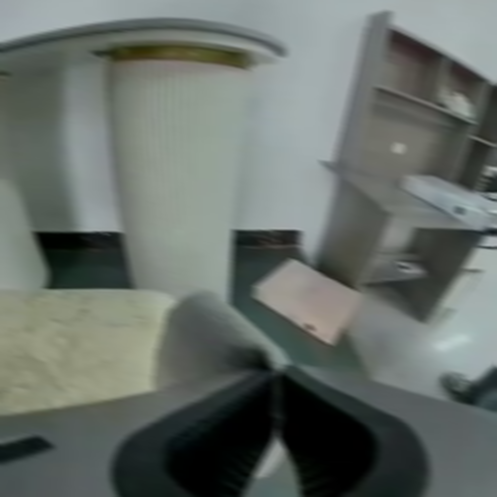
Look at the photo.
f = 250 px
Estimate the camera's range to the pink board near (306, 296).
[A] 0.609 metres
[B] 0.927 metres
[B]
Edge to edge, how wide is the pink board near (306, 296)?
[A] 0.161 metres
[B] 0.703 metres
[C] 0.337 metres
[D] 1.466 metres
[C]
